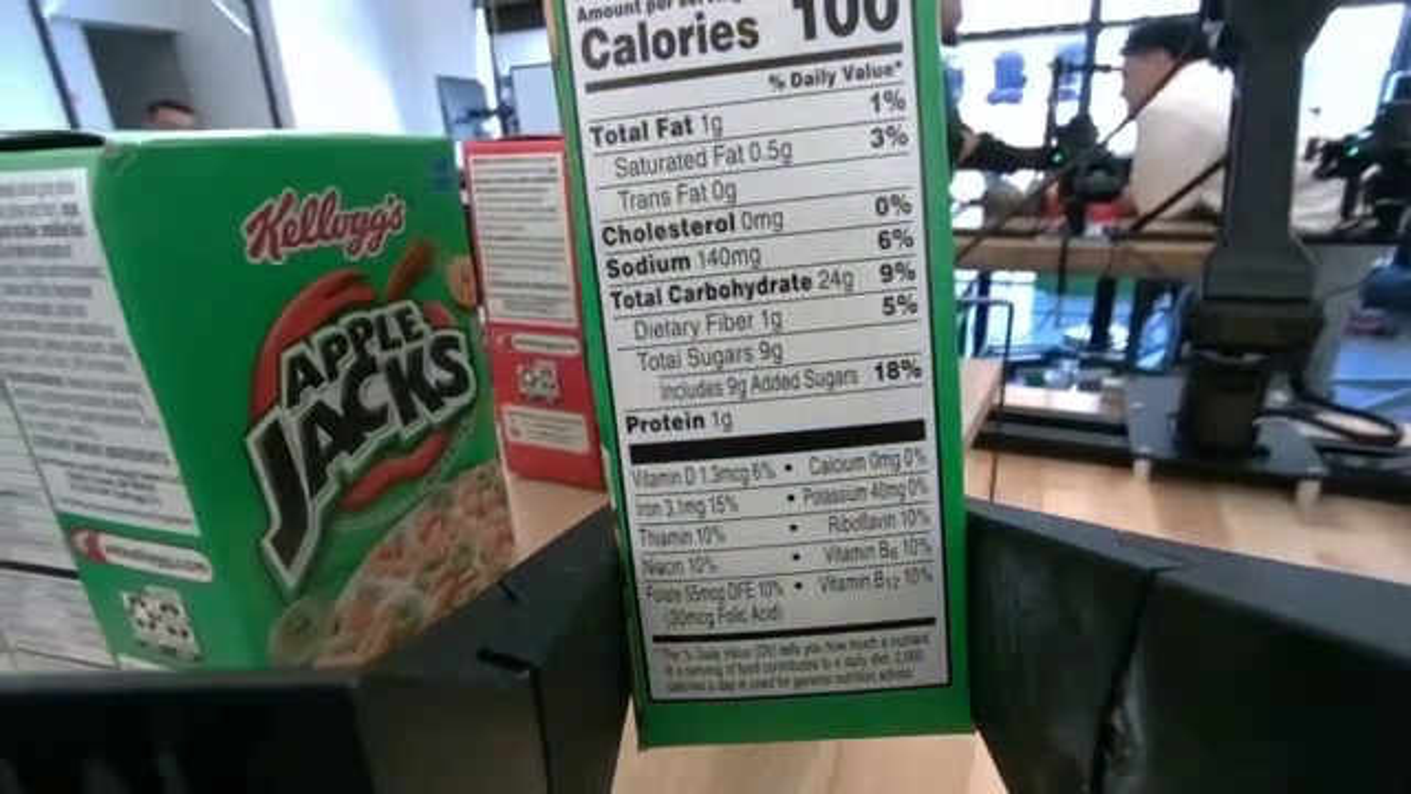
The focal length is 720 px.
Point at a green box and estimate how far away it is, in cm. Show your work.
Location: (752, 111)
Edge pixels: (593, 376), (956, 355)
Size in the image = √((956 − 593)² + (376 − 355)²) = 364 px
True size ≈ 4.3 cm
Depth = focal length × true size ÷ size in the image = 720 × 4.3 ÷ 364 = 8.5 cm
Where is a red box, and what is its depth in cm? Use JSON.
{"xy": [516, 168], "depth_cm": 29.8}
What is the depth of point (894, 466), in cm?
8.7
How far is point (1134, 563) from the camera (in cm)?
6.5
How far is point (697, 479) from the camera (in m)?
0.088
